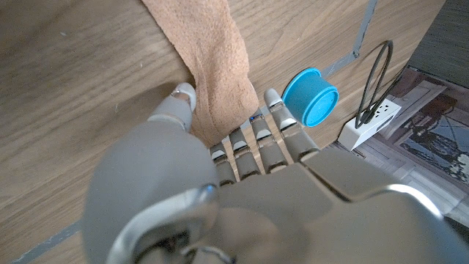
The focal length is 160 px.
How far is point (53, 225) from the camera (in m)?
0.189
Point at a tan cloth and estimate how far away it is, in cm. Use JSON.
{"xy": [196, 22], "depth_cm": 12.6}
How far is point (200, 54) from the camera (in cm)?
13.7
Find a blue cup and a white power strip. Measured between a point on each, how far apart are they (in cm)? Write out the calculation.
Blue cup: pixel (310, 97), depth ≈ 21.5 cm
White power strip: pixel (352, 136), depth ≈ 42.7 cm
Gap in the image plane ≈ 21.9 cm
Depth gap = 42.7 - 21.5 = 21.2 cm
Distance = sqrt(gap in the image plane^2 + depth gap^2) = sqrt(21.9^2 + 21.2^2) = 30.5 cm
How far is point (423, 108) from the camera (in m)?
0.447
